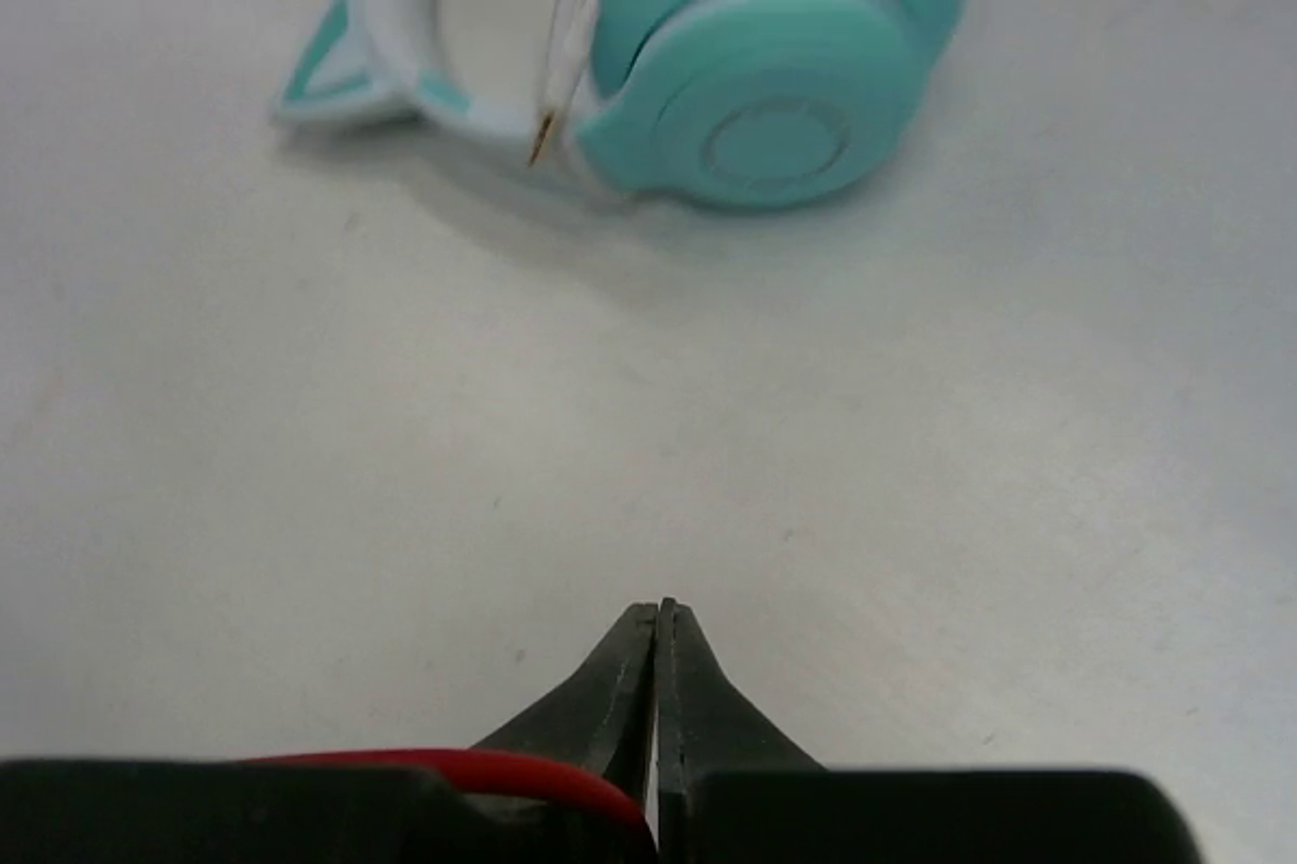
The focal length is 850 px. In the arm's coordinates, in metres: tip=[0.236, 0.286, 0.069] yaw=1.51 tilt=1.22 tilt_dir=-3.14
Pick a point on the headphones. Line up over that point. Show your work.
Headphones: pixel (724, 102)
Going straight down, the gripper lands at: (703, 677)
Gap right in the picture: about 0.012 m
Gap up in the picture: about 0.113 m
Picture right, in the arm's axes = (cos(yaw), sin(yaw)) = (cos(1.51), sin(1.51)) = (0.061, 0.998)
Picture up, in the arm's axes = (-sin(yaw), cos(yaw)) = (-0.998, 0.061)
Move = gap right * picture right + gap up * picture up = 0.012 * (0.061, 0.998) + 0.113 * (-0.998, 0.061) = (-0.112, 0.019) m
Goal = tip + move = (0.236, 0.286) + (-0.112, 0.019) = (0.124, 0.305) m
Length of the move = sqrt((-0.112)^2 + 0.019^2) = 0.114 m
Lined up before moving (within 0.02 m)? 0.114 >= 0.02, so no
